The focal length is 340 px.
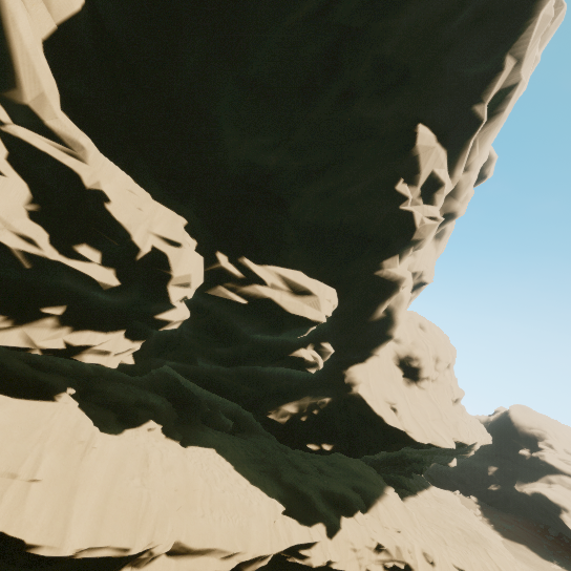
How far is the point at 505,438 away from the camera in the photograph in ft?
238

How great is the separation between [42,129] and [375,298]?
58.6ft

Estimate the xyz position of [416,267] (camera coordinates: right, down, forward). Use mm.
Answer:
(13814, -1988, 36041)

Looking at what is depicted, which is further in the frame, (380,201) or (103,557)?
(380,201)

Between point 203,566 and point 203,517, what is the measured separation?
4.94 ft

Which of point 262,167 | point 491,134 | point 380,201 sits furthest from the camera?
point 491,134

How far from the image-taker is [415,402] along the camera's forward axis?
2366 centimetres

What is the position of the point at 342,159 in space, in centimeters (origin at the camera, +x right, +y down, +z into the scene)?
(293, -655, 1729)

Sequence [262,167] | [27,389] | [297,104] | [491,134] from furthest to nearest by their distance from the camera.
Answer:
[491,134], [262,167], [297,104], [27,389]

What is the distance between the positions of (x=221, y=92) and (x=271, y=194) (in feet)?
17.4

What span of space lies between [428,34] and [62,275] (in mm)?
18829

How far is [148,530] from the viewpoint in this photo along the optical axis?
424 inches

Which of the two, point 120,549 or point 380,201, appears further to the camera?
point 380,201

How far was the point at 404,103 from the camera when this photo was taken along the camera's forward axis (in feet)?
57.0

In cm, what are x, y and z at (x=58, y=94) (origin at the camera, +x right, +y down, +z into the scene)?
(-658, -552, 939)

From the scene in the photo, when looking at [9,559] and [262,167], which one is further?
[262,167]

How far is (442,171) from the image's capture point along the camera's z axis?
795 inches

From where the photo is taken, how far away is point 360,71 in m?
15.9

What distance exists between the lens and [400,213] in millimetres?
19273

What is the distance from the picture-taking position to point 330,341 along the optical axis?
21.1 metres

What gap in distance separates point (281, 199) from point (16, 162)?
37.9 feet

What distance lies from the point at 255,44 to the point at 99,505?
60.7 ft

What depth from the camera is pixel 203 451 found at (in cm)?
1917
